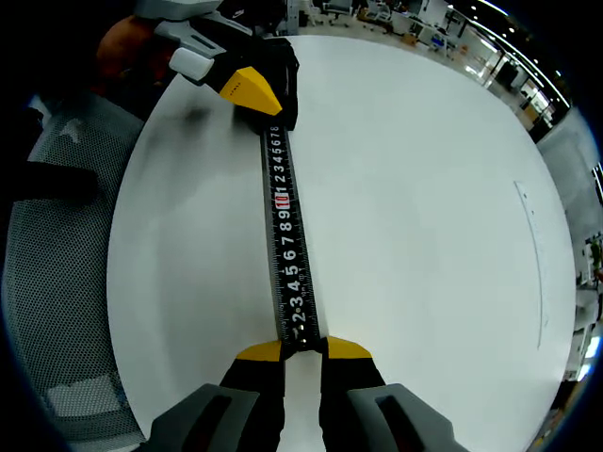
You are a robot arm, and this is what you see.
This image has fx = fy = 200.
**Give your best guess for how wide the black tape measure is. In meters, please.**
0.023

